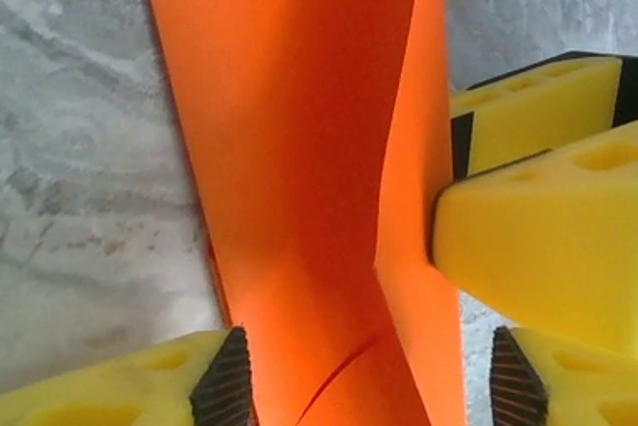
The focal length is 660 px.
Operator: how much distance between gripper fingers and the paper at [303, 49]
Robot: 53 millimeters
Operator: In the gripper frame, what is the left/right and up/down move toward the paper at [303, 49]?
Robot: left 12 millimeters, up 33 millimeters
